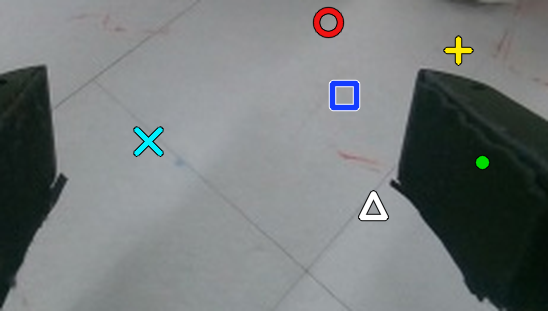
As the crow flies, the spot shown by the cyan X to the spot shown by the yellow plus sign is 12.0cm.
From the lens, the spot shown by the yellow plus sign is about 20.2cm away.
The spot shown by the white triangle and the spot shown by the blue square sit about 4.1cm from each other.
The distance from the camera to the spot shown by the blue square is 18.3cm.
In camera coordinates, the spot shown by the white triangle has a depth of 16.5cm.
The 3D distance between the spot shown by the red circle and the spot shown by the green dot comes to 12.0cm.
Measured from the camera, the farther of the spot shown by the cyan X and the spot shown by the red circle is the spot shown by the red circle.
